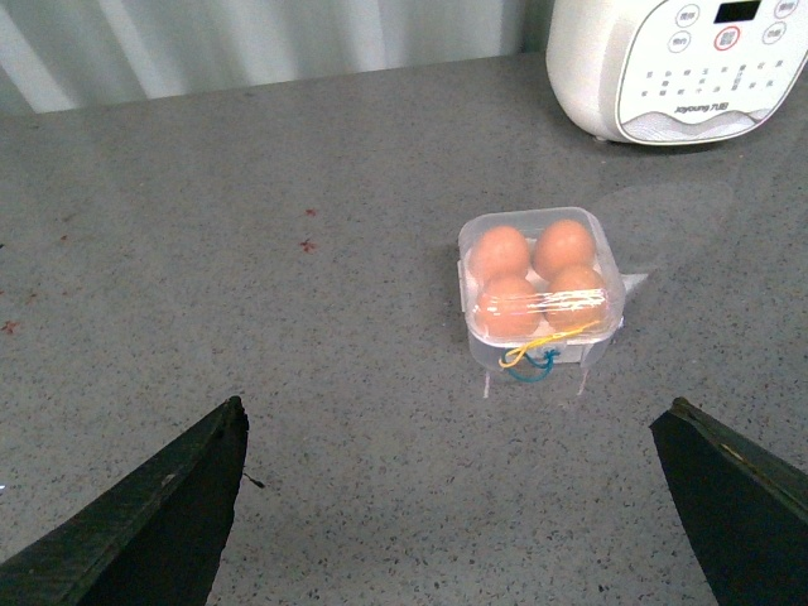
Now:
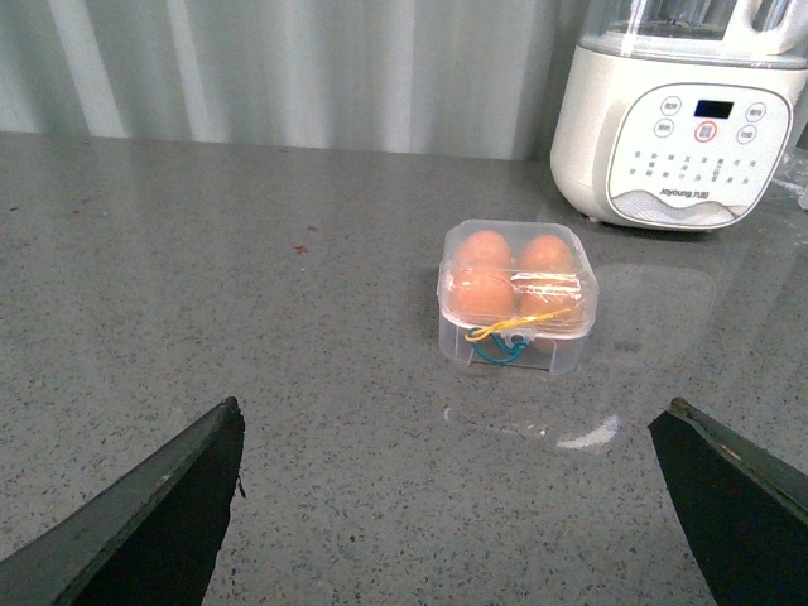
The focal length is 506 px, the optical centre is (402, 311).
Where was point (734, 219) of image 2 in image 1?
[755, 124]
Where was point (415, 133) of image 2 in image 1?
[390, 41]
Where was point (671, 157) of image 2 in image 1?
[687, 72]
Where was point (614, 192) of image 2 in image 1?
[624, 118]
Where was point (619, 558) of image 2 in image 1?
[663, 564]
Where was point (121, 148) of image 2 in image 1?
[76, 126]
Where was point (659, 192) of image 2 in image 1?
[674, 111]
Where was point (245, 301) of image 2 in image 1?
[271, 328]
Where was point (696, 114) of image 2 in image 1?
[716, 20]
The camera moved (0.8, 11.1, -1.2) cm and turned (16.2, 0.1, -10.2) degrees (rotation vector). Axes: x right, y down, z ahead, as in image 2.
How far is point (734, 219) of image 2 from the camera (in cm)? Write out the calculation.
Match in image 1: (755, 124)
Lens distortion: small
With the camera's turn undone = (755, 124) rotated by (-16.2, -0.1, 10.2) degrees = (752, 335)
Disparity in y = 335 − 219 = 116 px
Pixels from centre = 335 − 311 = 24 px
Depth = (focal length × move down − pixels from centre × move ahead) / disparity = (506 × 11.1 − 24 × (-1.2)) / 116 = (5616.6 − (-28.8)) / 116 = 5645.4 / 116 = 48.7 cm
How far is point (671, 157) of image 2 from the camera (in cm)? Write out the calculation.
Match in image 1: (687, 72)
Lens distortion: small
With the camera's turn undone = (687, 72) rotated by (-16.2, -0.1, 10.2) degrees = (688, 278)
Disparity in y = 278 − 157 = 121 px
Pixels from centre = 278 − 311 = -33 px
Depth = (focal length × move down − pixels from centre × move ahead) / disparity = (506 × 11.1 − (-33) × (-1.2)) / 121 = (5616.6 − 39.6) / 121 = 5577 / 121 = 46.1 cm
